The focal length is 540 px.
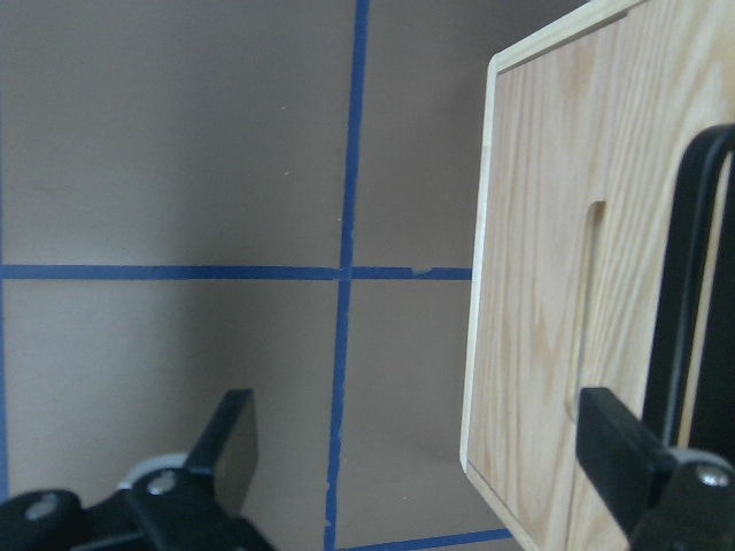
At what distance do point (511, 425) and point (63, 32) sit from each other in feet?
1.322

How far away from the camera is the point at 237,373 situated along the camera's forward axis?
412 millimetres

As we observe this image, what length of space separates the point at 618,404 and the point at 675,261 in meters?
0.077

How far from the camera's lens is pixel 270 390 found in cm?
42.0

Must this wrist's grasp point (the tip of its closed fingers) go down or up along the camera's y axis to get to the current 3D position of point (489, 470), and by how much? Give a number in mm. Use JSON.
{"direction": "down", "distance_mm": 112}

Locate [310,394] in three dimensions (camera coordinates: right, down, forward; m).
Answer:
(-0.053, 0.096, 0.428)

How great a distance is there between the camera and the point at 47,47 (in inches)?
13.79

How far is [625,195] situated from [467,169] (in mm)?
185

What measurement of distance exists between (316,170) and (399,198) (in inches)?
2.66

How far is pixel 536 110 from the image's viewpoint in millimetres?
344

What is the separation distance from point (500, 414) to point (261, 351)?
0.186 metres

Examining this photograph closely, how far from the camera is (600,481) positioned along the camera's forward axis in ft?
0.428

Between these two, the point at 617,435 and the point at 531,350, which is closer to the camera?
the point at 617,435

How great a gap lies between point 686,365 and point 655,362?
0.011 meters

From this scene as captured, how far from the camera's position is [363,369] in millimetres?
435

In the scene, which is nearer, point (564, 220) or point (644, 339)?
point (644, 339)

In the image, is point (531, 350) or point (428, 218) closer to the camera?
point (531, 350)

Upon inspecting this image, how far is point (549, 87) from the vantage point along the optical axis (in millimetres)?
329

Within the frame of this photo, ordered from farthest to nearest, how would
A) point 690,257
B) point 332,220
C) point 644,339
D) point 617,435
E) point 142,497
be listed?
point 332,220, point 644,339, point 690,257, point 617,435, point 142,497

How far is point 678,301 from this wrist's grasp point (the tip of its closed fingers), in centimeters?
10.1

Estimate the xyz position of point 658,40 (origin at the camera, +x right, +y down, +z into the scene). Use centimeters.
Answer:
(12.4, -10.2, 23.5)

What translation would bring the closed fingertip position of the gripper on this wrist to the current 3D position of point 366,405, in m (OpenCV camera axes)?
(-0.020, 0.070, 0.281)

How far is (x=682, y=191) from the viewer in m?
0.181

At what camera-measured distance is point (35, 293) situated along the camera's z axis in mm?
370

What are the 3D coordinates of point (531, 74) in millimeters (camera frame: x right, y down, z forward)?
(101, -131, 350)

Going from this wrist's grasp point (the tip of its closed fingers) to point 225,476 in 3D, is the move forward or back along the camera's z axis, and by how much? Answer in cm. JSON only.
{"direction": "back", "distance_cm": 4.3}

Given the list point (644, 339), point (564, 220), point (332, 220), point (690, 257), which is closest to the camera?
point (690, 257)
